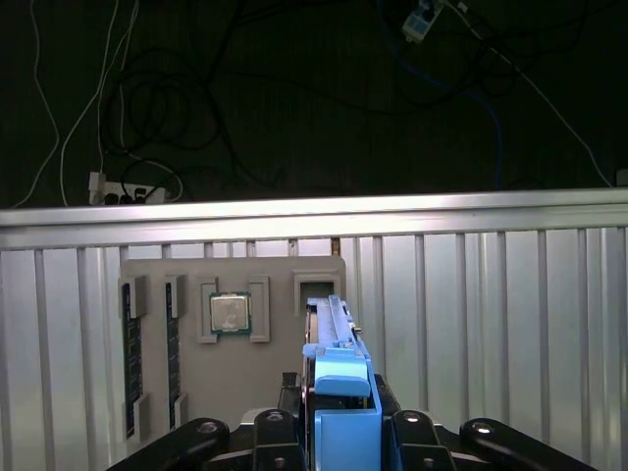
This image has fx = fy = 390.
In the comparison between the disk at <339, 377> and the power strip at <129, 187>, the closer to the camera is the disk.
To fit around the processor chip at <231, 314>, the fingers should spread 3.6 centimeters.
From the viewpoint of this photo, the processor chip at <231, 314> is 34.7 centimeters away.
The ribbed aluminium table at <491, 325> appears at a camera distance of 37.4 centimeters.
